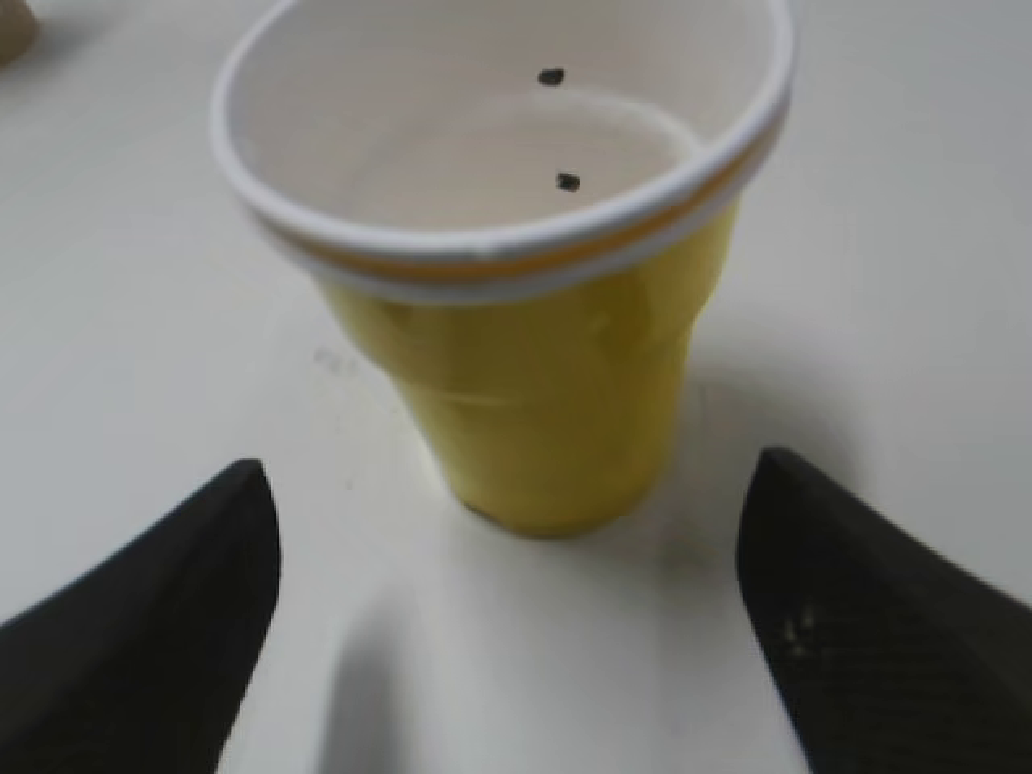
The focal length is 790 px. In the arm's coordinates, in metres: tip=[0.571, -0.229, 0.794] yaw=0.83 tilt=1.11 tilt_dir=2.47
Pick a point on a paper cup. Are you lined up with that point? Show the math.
Paper cup: at (508, 274)
Where the gripper would land if lowered vertically: (511, 523)
Gap right in the image ≈ 0.006 m
Gap up in the image ≈ 0.000 m
Image right, in the arm's axes = (cos(yaw), sin(yaw)) = (cos(0.83), sin(0.83)) = (0.675, 0.738)
Image up, in the arm's axes = (-sin(yaw), cos(yaw)) = (-0.738, 0.675)
Move = gap right × image right + gap up × image up = 0.006 × (0.675, 0.738) + 0.000 × (-0.738, 0.675) = (0.004, 0.004) m
Goal = tip + move = (0.571, -0.229) + (0.004, 0.004) = (0.575, -0.225) m
Distance to move = √(0.004² + 0.004²) = 0.006 m
Lined up (within 0.02 m)? 0.006 < 0.02, so yes
